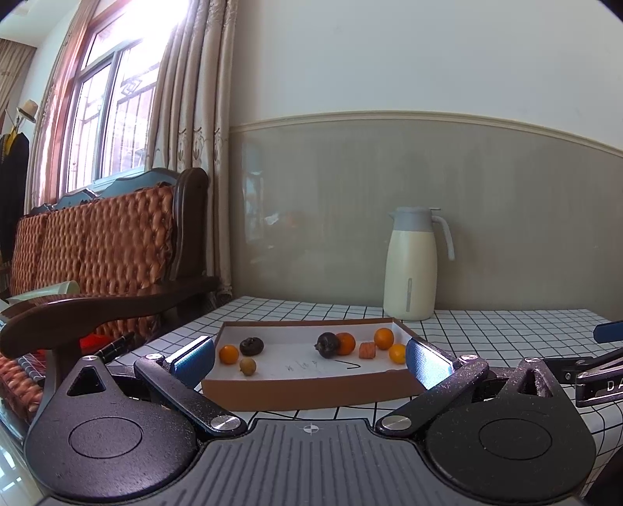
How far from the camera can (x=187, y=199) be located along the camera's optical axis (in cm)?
76.8

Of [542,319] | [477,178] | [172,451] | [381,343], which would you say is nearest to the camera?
[172,451]

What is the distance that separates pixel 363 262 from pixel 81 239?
3.491 ft

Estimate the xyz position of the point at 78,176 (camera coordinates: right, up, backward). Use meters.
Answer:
(-1.584, 0.629, -1.441)

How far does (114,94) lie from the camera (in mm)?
1167

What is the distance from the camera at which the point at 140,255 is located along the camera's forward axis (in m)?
0.761

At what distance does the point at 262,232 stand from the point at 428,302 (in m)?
0.526

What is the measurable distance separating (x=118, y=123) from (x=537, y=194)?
6.182 ft

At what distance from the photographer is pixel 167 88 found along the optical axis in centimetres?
81.1

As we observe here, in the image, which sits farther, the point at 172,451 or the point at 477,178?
the point at 477,178

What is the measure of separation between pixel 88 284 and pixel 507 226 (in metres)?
1.373

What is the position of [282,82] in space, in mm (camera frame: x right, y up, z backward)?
(-97, 623, -827)

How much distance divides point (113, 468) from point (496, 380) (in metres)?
0.110

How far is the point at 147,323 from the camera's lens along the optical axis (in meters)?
0.716

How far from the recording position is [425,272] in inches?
25.65

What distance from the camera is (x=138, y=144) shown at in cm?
115.0

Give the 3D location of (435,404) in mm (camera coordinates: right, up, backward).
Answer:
(33, -36, -67)

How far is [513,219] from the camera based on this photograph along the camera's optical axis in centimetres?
68.9

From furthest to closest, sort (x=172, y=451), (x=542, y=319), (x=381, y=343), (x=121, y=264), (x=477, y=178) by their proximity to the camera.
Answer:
(x=121, y=264)
(x=477, y=178)
(x=542, y=319)
(x=381, y=343)
(x=172, y=451)

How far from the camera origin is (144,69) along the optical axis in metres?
1.093

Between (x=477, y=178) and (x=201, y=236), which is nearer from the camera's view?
(x=477, y=178)

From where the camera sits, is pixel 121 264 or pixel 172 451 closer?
pixel 172 451

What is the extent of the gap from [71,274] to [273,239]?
0.837m
